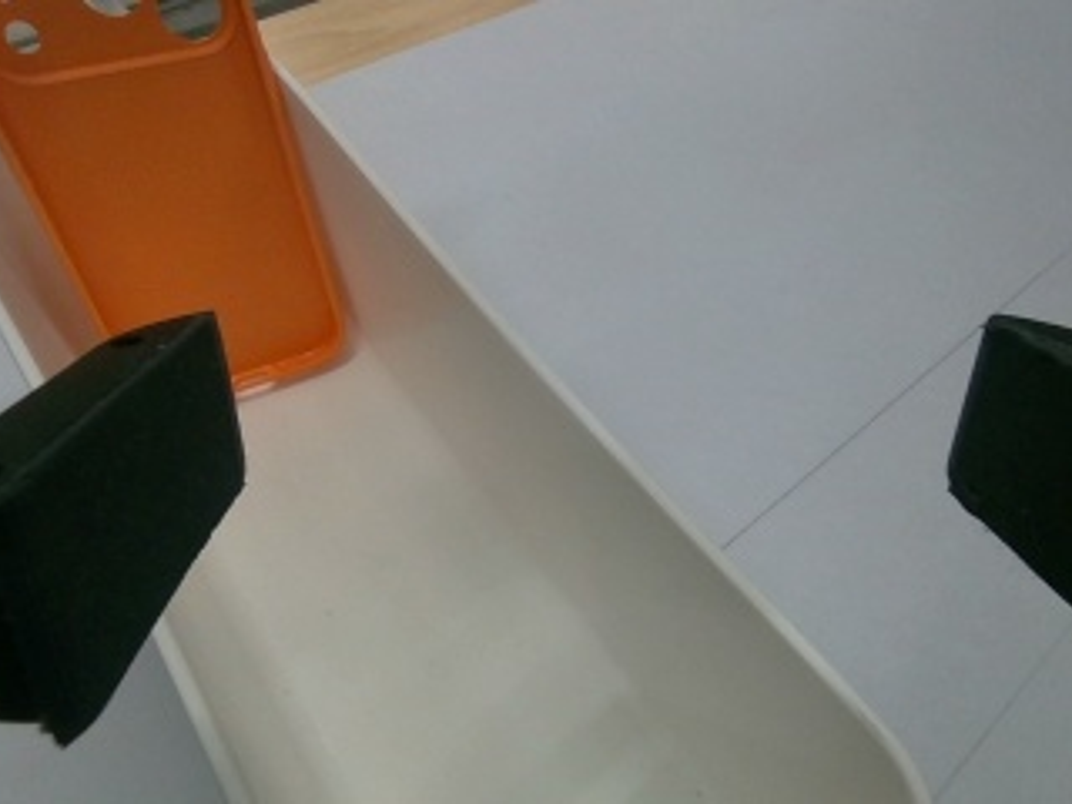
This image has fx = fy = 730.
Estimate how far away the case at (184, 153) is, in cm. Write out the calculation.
True size ≈ 8.0 cm
Edge pixels: (48, 226), (287, 99)
Size in the image = √((287 − 48)² + (226 − 99)²) = 271 px
Depth = focal length × true size / size in the image = 730 × 8.0 / 271 = 21.5 cm
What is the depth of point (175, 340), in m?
0.077
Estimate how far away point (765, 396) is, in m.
0.283
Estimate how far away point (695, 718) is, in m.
0.190
